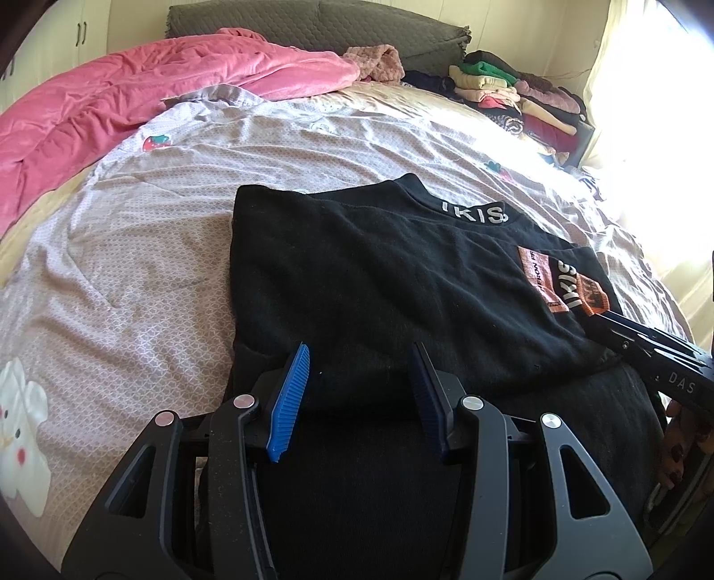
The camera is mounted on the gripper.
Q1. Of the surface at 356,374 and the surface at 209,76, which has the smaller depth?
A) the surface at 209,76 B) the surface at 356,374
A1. B

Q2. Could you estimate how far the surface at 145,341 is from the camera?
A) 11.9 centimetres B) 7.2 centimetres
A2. A

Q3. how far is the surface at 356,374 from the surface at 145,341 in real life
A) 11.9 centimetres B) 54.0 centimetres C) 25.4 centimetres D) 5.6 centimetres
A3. A

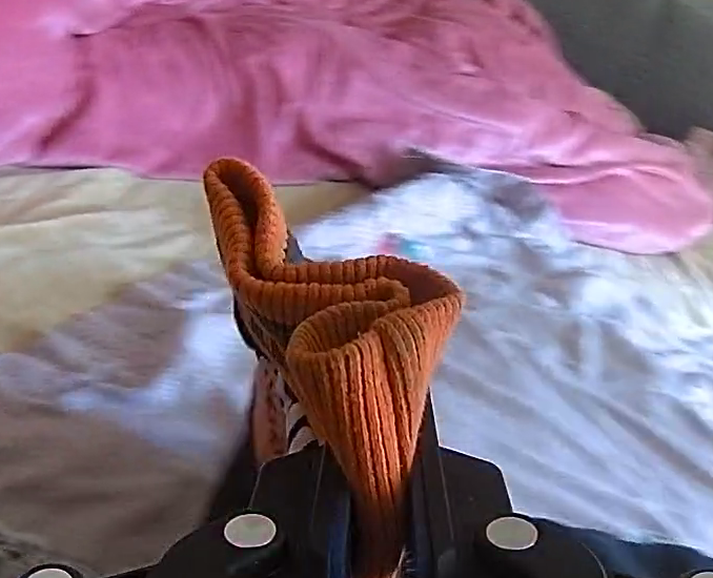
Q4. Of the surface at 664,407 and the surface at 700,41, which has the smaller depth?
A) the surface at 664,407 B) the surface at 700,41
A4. A

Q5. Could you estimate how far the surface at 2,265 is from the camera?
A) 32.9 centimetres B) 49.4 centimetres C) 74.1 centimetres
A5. A

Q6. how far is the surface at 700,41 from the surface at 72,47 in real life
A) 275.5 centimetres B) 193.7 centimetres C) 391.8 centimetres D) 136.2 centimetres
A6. B

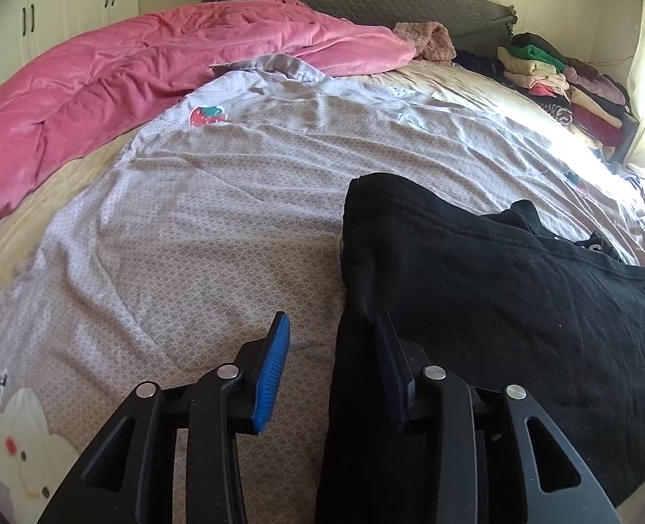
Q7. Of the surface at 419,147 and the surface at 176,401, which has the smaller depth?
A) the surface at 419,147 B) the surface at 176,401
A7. B

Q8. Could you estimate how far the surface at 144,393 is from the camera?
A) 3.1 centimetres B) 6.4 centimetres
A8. B

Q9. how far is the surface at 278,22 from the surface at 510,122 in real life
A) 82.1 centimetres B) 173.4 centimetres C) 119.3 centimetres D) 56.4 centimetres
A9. D

